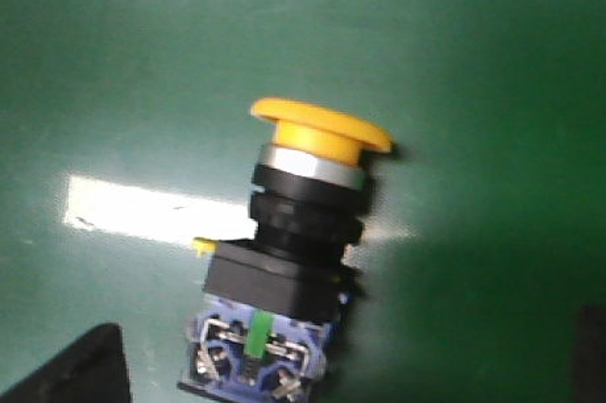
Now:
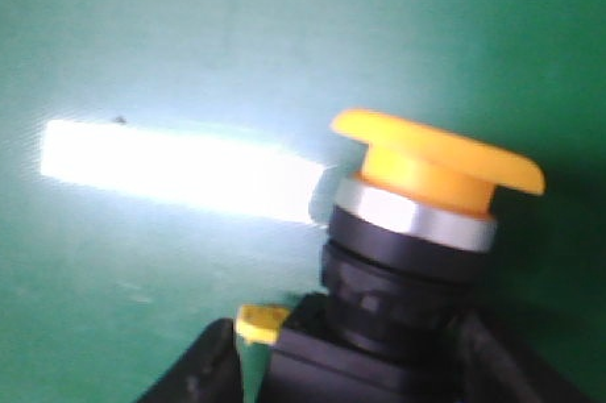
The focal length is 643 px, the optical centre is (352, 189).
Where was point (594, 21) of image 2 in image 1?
[540, 79]
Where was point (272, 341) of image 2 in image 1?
moved
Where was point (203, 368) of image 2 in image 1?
on the gripper
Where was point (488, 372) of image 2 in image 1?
on the gripper
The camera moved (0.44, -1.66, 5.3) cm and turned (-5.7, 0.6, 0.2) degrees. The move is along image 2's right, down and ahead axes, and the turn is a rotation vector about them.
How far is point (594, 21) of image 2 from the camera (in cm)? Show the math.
In image 1: (540, 79)
Lens distortion: small
Corrected for the turn = (540, 79) rotated by (5.7, -0.6, -0.2) degrees = (536, 12)
Parallax in x = 536 − 594 = -58 px
Pixels from centre = 536 − 352 = 184 px
Depth = (focal length × move right − pixels from centre × move ahead) ÷ parallax = (643 × 0.44 − 184 × 5.3) ÷ (-58) = (282.92 − 975.2) ÷ (-58) = -692.28 ÷ (-58) = 11.9 cm
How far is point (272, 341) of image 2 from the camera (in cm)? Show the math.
In image 1: it moved, so can't triangulate
Estimated depth ≈ 10.7 cm
